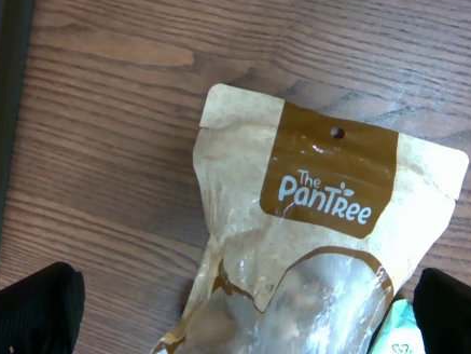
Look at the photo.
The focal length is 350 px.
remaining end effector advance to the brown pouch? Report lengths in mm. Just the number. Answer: 86
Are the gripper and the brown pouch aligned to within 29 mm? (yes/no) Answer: no
